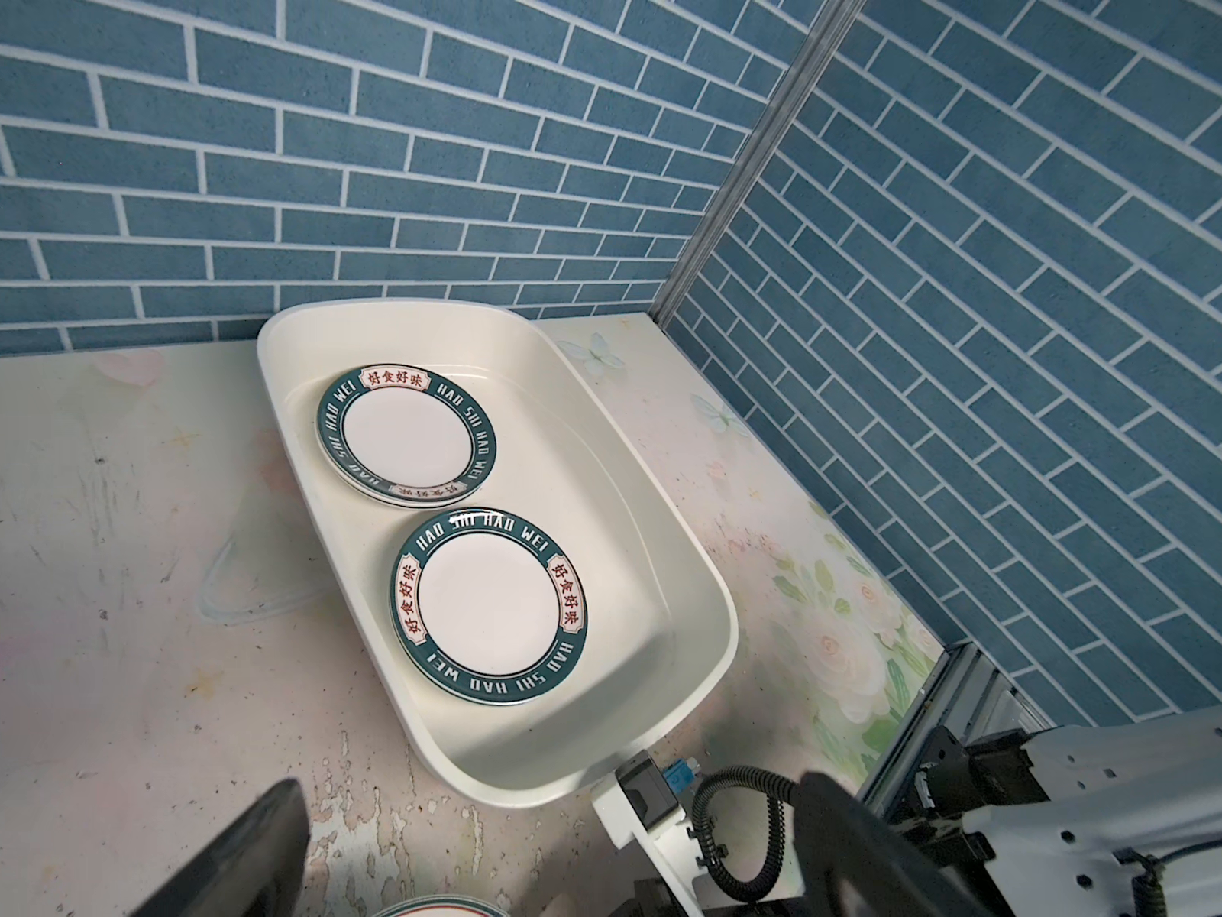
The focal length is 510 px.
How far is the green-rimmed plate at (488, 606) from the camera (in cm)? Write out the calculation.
Actual size ≈ 17.5 cm
Opposite edges: (488, 508), (488, 704)
Size in pixels = 704 − 508 = 196 px
Depth = focal length × actual size / size in pixels = 510 × 17.5 / 196 = 45.5 cm
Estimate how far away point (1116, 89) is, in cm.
55.1
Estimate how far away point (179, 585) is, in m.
0.393
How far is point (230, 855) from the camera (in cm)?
7.4
